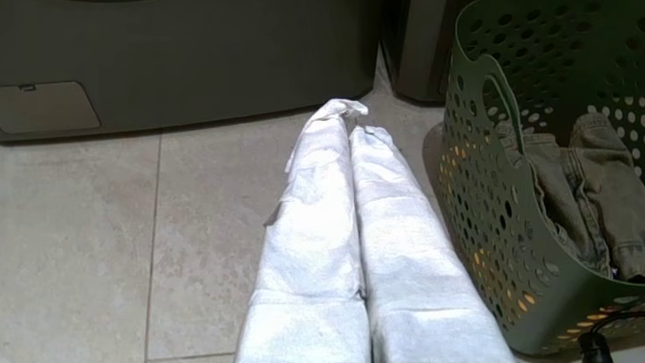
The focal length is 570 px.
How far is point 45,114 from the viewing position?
78.5 centimetres

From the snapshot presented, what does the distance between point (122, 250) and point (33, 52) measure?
0.953 feet

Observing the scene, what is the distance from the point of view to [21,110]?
0.775 meters

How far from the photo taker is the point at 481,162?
62.2 centimetres

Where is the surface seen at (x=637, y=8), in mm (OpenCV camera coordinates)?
(390, -215, 714)

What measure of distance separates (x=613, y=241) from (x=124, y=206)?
65.4 centimetres

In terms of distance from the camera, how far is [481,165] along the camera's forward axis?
623mm

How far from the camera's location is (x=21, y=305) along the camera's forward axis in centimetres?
74.7

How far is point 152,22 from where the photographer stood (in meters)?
0.691

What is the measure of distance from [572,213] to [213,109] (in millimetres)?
505

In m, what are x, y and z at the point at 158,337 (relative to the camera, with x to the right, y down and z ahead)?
(-0.212, 0.199, 0.725)

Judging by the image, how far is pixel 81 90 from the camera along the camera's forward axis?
75.7 cm

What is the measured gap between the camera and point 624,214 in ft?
2.265

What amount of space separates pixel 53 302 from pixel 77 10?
0.384 meters

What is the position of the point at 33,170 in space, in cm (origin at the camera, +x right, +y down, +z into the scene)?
(-45.3, -1.7, 86.9)

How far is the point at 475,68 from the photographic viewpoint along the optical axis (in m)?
0.589

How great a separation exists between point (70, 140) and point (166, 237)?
0.253m

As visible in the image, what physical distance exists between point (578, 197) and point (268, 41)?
0.449 metres
